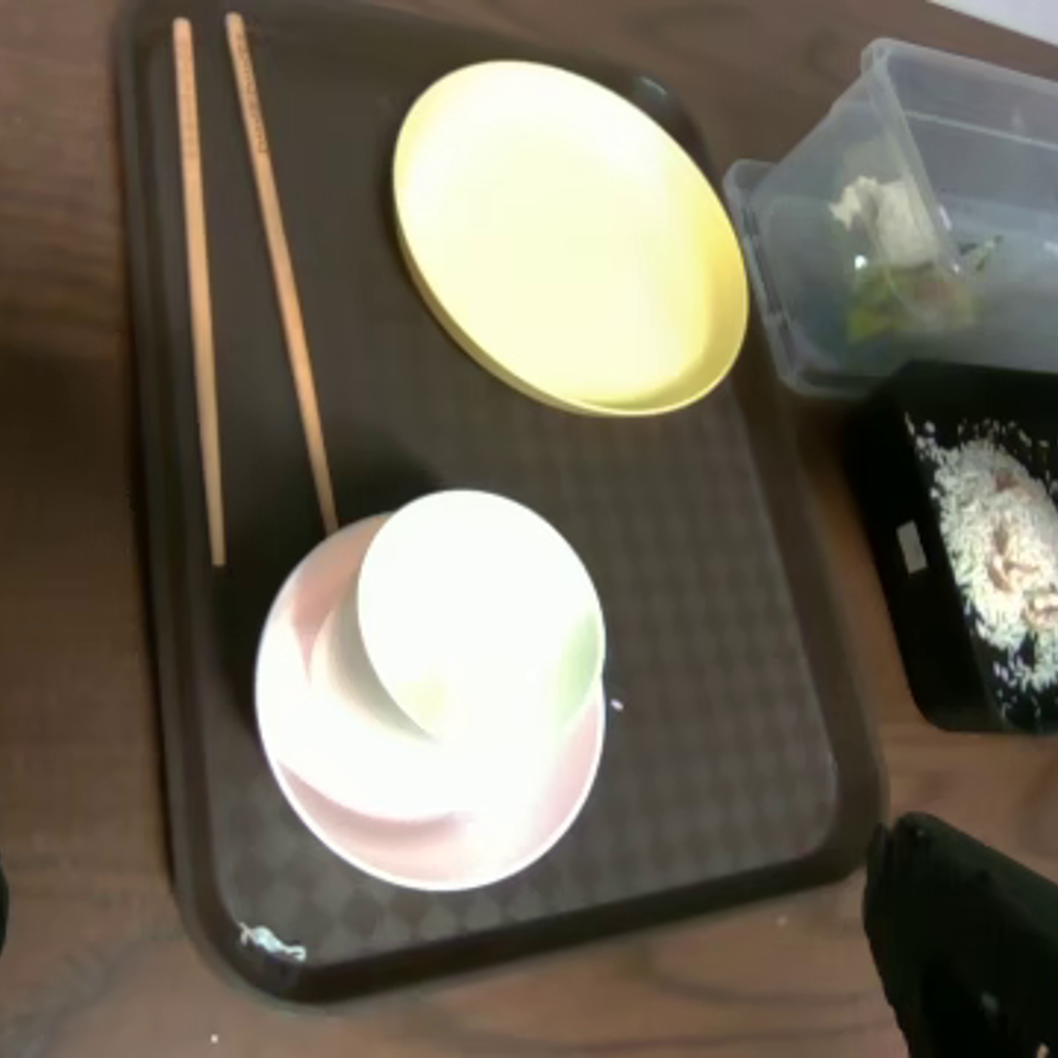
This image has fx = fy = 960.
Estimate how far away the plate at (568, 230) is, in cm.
43.1
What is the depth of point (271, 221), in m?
0.385
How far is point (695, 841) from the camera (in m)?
0.379
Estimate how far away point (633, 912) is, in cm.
35.7
